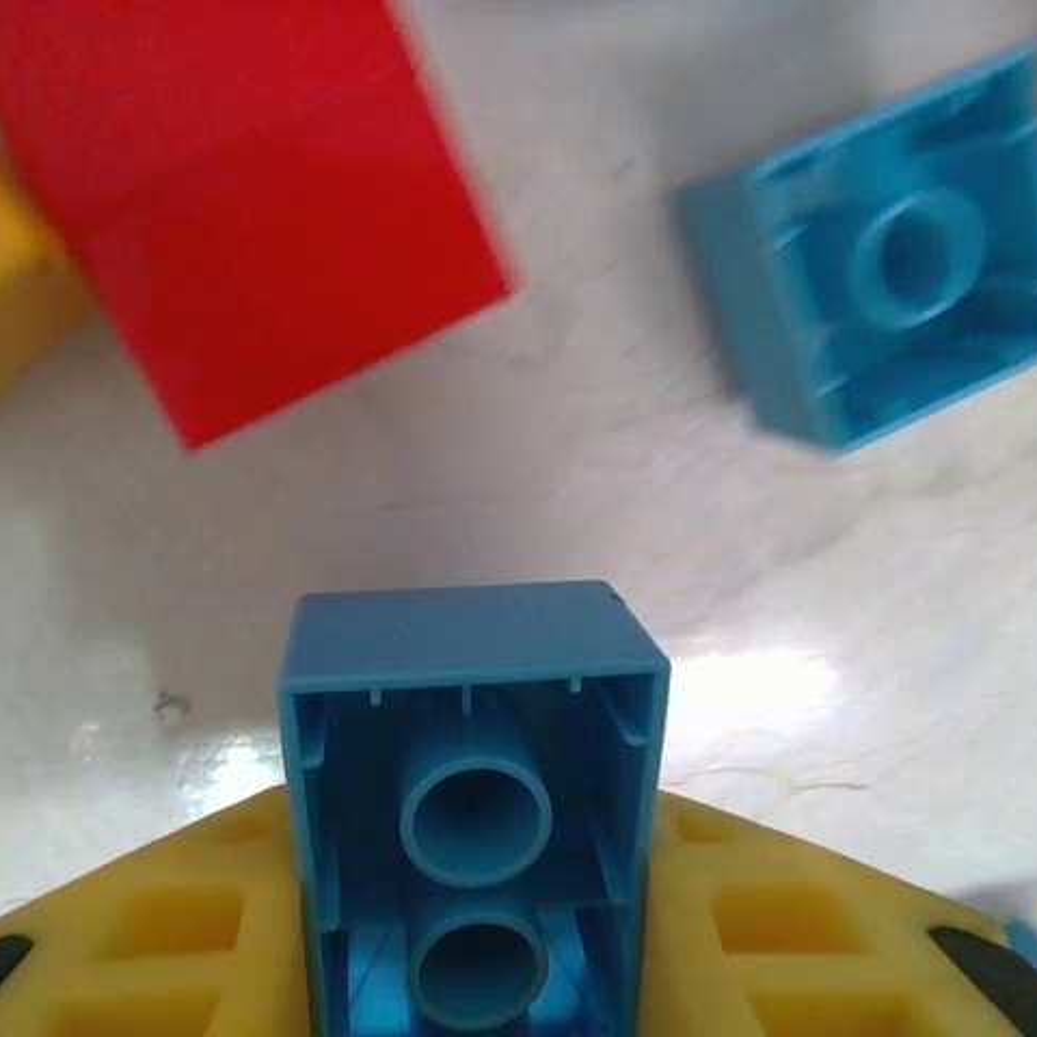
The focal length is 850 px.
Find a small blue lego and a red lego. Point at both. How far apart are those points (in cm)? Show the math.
Small blue lego: at (476, 800), depth ≈ 8.0 cm
Red lego: at (232, 195), depth ≈ 6.6 cm
Gap across the image ≈ 5.6 cm
Depth gap = 8.0 − 6.6 = 1.4 cm
Straight-line distance = √(gap across the image² + depth gap²) = √(5.6² + 1.4²) = 5.8 cm
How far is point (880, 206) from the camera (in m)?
0.087
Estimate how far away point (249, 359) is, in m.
0.070
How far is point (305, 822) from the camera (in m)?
0.067
